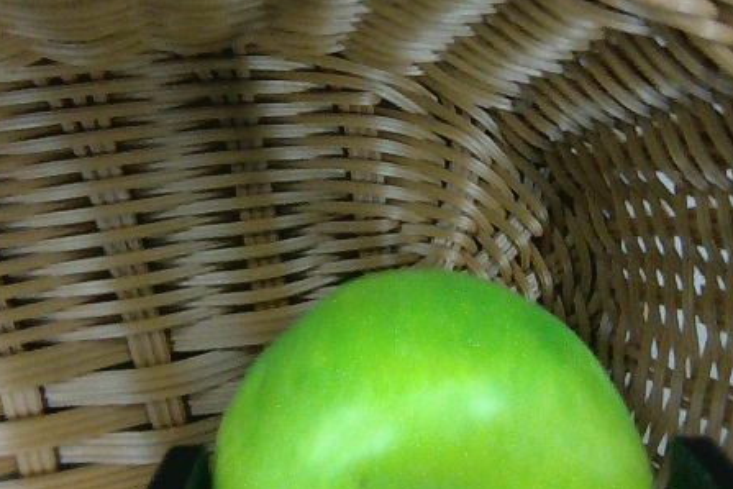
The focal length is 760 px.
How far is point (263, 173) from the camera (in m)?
0.18
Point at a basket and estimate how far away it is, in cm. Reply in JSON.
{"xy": [199, 64], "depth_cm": 17.2}
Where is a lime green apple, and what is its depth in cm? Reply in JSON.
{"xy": [428, 429], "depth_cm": 13.0}
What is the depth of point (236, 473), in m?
0.14
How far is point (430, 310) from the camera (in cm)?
14.3
